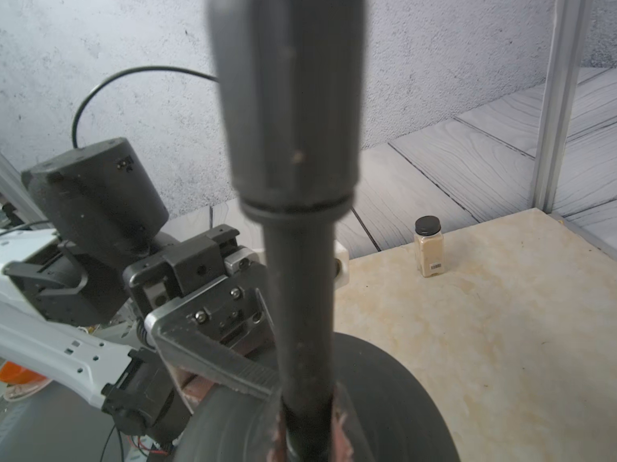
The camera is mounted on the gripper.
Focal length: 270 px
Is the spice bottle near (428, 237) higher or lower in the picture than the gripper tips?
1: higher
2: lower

1

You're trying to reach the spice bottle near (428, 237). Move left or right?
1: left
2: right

2

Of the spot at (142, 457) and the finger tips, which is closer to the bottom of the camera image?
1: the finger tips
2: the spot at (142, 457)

2

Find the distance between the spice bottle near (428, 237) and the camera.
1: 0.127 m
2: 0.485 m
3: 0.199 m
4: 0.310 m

2

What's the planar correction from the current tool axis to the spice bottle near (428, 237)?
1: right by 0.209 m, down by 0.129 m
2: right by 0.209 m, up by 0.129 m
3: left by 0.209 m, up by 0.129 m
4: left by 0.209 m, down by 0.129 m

1

